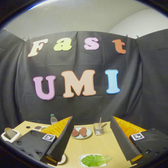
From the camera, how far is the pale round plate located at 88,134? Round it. 20 inches.
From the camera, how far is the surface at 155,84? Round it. 23 inches.
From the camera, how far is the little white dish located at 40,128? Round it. 22 inches.
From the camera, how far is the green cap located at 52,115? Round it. 21 inches.
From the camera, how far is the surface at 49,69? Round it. 31 inches.
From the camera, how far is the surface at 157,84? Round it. 22 inches.
